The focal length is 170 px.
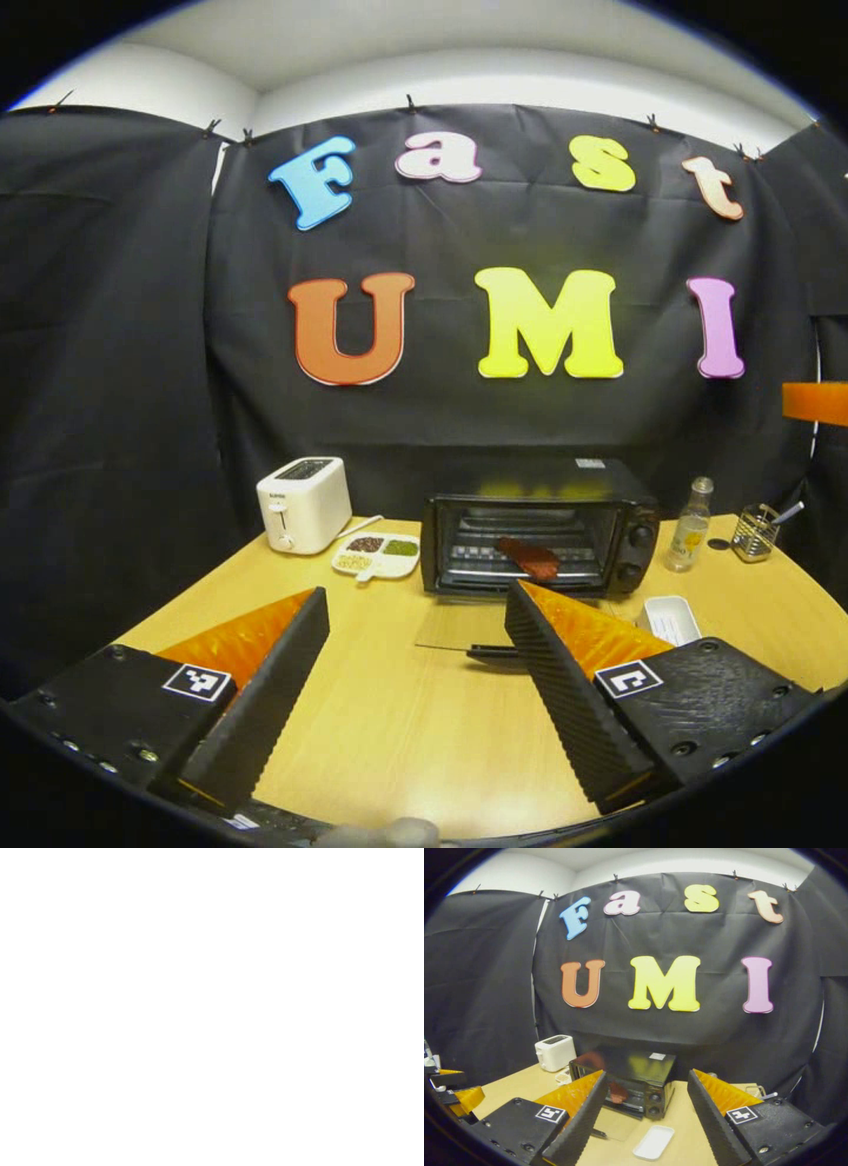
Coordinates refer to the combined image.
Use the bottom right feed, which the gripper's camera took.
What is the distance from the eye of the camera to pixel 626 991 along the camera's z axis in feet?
2.720

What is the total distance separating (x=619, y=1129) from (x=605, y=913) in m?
1.192

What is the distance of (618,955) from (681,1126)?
2.953 ft

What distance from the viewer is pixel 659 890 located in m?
0.756

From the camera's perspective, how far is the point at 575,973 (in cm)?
93.5

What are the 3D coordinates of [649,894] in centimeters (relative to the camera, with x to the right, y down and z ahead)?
(6.7, -77.2, 77.7)

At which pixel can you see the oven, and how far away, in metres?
[645, 1077], 0.404 metres

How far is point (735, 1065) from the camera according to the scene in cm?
64.9

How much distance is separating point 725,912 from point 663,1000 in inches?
25.43

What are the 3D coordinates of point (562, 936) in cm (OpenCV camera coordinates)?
(-53.0, -56.6, 98.5)

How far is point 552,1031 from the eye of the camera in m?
1.035

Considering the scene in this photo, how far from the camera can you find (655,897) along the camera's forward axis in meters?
0.767

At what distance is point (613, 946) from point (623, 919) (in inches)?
7.99

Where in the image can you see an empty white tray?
(653, 1142)

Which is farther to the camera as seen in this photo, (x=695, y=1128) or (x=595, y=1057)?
(x=595, y=1057)

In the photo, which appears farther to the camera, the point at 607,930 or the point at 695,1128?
the point at 607,930

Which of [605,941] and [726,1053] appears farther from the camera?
[605,941]

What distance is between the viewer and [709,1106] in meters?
0.075

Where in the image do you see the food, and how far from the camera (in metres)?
(618,1092), 0.508 metres

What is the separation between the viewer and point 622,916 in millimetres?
829
